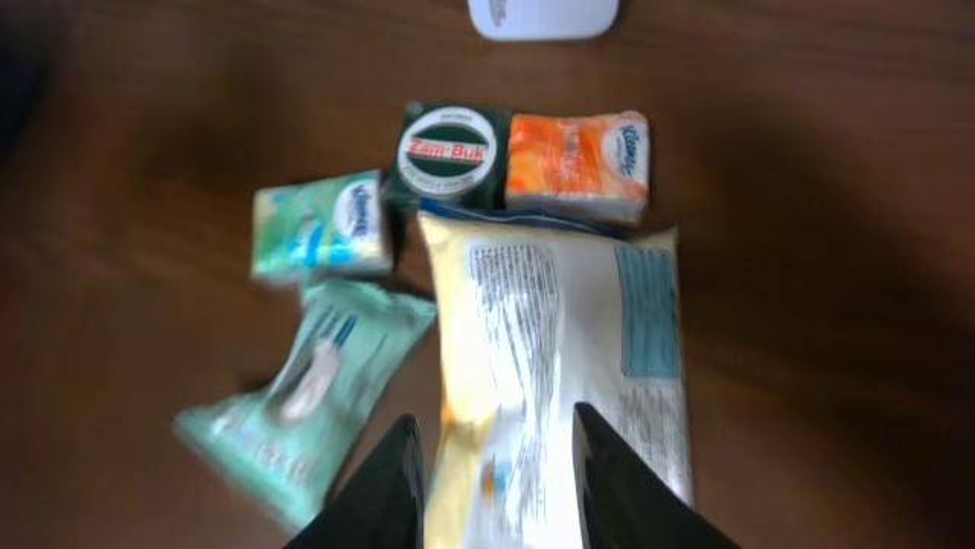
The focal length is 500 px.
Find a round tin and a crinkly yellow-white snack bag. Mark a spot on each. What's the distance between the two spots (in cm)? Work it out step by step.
Round tin: at (450, 153), depth ≈ 27.5 cm
Crinkly yellow-white snack bag: at (556, 336), depth ≈ 20.4 cm
Gap across the image ≈ 10.4 cm
Depth gap = 27.5 - 20.4 = 7.1 cm
Distance = √(gap across the image² + depth gap²) = √(10.4² + 7.1²) = 12.6 cm
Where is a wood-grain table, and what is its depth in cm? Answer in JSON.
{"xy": [853, 307], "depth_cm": 24.5}
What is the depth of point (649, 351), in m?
0.215
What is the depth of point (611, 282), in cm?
21.9
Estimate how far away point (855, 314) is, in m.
0.244
